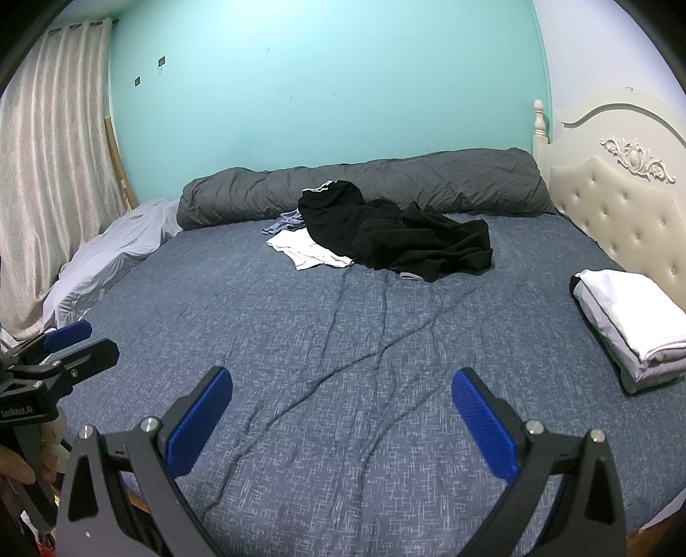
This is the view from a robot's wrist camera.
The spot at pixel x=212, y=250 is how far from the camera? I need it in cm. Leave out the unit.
96.3

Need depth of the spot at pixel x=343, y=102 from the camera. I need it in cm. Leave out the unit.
106.9

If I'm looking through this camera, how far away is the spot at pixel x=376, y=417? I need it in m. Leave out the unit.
0.382

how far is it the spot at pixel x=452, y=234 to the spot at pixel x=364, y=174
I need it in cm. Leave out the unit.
58.0

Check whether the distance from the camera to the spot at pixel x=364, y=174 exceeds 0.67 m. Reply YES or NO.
YES

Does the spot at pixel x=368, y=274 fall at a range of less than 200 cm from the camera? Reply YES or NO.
YES

